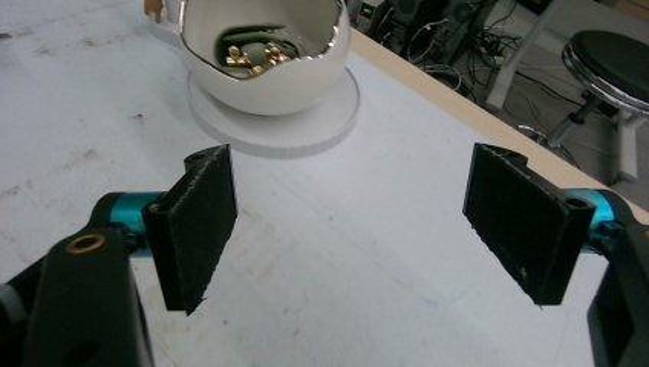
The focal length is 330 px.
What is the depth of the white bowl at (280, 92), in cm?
24.4
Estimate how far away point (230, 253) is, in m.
0.23
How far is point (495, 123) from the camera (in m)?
0.41
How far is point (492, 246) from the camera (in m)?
0.10
